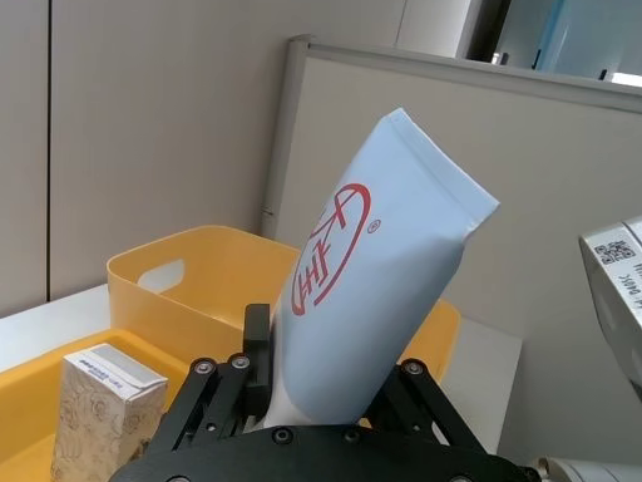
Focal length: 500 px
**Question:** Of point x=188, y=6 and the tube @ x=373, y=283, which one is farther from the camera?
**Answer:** point x=188, y=6

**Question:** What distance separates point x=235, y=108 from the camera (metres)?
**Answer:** approximately 0.695 metres

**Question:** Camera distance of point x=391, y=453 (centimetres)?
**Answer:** approximately 12.8 centimetres

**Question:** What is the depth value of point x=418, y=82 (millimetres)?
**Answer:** approximately 690 millimetres

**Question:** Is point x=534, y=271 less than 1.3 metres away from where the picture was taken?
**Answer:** yes

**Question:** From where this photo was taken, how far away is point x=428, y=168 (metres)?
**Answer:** approximately 0.118 metres

